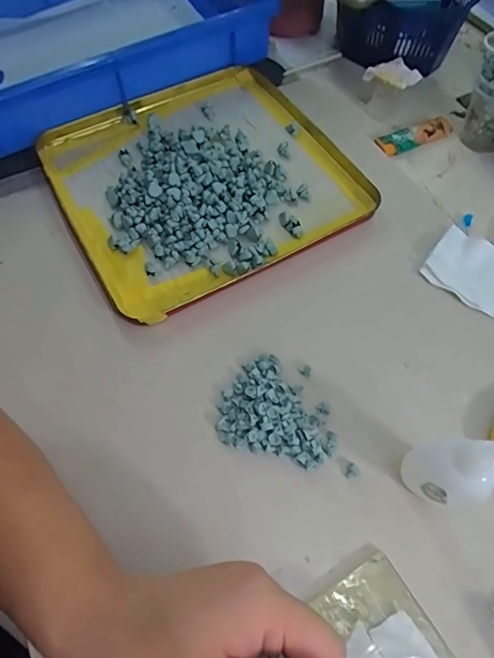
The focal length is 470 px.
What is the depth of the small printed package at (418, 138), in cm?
45.4
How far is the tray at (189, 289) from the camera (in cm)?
41.6
